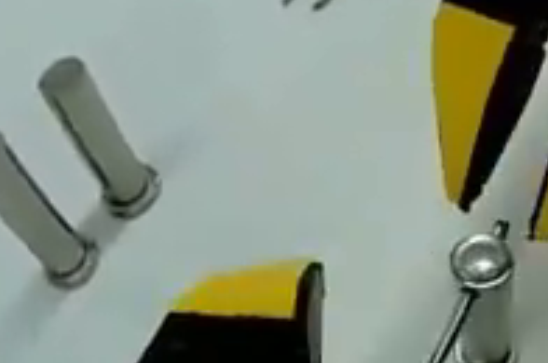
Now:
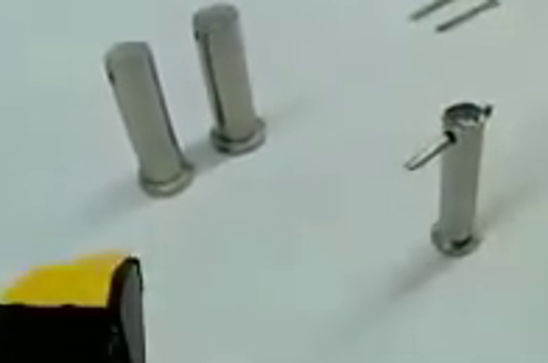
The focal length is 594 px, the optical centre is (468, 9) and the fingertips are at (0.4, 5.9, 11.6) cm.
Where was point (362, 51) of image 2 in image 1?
[237, 56]
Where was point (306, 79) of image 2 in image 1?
[185, 105]
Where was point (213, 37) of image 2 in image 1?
[66, 99]
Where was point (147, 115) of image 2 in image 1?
[24, 205]
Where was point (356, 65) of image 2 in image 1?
[235, 74]
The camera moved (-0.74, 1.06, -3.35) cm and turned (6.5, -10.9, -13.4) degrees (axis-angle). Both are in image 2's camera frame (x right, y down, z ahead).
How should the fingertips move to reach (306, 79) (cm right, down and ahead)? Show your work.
Same point in image 1: (185, 105)
Lens distortion: noticeable, but triangulation still works here
Corrected for the turn = (185, 105) rotated by (-6.5, 10.9, 13.4) degrees = (288, 113)
Shift in y = 113 - 79 = 34 px
Pixels from centre = 113 - 9 = 104 px
Depth = (focal length * move down - pixels from centre * move ahead) / shift = (594 * 1.06 - 104 * (-3.35)) / 34 = (629.64 - (-348.4)) / 34 = 978.04 / 34 = 28.8 cm
Right of the camera ≈ -8.1 cm
Down from the camera ≈ 3.5 cm
From the fingertips = (right, down, depth) - fingertips = (-8.1, 3.5, 28.8) - (0.4, 5.9, 11.6) = (-8.5, -2.4, 17.2) cm
Would closing now pinch that exact spot? no
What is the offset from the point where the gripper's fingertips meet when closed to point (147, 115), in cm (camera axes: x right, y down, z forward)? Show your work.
Same point in image 1: (24, 205)
Lens distortion: too large to triangulate
Estimated depth ≈ 20.2 cm
Right of the camera ≈ -12.4 cm
Down from the camera ≈ 4.1 cm
From the fingertips = (right, down, depth) - fingertips = (-12.4, 4.1, 20.2) - (0.4, 5.9, 11.6) = (-12.8, -1.8, 8.6) cm
Would closing now pinch that exact spot? no
